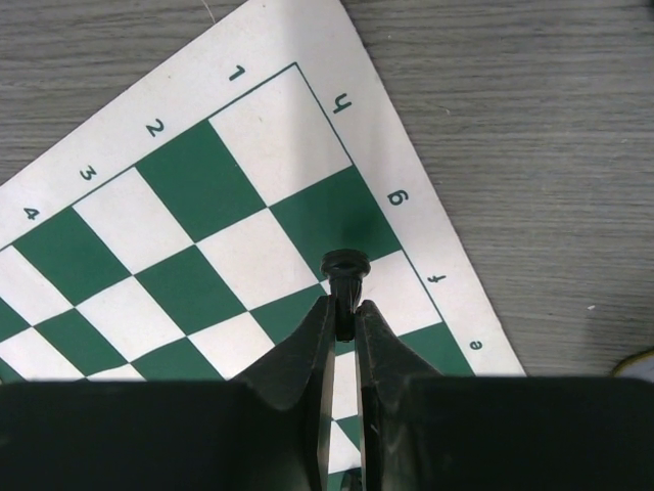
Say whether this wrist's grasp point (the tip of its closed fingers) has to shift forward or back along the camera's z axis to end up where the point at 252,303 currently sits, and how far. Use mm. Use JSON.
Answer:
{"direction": "forward", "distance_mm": 42}

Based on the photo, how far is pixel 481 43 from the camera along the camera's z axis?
12.7 centimetres

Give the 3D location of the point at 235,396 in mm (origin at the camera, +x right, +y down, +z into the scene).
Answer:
(-7, 11, 34)

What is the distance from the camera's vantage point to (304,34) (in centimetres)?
13.6

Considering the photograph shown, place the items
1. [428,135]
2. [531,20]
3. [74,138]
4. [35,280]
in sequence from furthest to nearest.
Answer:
1. [35,280]
2. [74,138]
3. [428,135]
4. [531,20]

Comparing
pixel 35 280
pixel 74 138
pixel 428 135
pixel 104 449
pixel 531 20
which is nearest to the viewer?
pixel 104 449

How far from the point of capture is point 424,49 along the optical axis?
13.1 cm

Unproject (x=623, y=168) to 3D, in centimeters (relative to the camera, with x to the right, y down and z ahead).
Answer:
(9.5, -2.5, 13.6)

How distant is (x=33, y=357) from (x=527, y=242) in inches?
9.75

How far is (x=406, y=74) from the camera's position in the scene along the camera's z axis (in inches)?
5.34

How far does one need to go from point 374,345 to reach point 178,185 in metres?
0.108

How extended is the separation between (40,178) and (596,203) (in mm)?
207

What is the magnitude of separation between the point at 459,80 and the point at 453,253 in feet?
0.199

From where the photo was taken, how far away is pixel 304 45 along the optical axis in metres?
0.137

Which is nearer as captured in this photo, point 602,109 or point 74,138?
point 602,109

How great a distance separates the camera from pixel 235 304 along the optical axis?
19.3 centimetres

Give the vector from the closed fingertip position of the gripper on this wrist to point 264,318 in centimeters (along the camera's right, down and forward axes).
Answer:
(-3.3, 1.2, 4.5)

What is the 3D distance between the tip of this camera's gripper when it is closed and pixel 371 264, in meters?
0.027

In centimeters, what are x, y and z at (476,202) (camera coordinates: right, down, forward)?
(5.2, -1.5, 15.1)

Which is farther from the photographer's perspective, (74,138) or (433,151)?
(74,138)

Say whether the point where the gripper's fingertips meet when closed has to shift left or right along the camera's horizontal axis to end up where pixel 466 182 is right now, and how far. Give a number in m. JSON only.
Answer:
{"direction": "right", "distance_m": 0.042}

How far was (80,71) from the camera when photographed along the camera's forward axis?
0.156 meters

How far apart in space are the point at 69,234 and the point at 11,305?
0.203ft

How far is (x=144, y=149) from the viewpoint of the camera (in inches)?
6.51

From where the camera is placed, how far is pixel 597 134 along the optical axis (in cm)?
13.2

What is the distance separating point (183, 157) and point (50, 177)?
0.193 ft

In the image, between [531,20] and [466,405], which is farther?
[531,20]
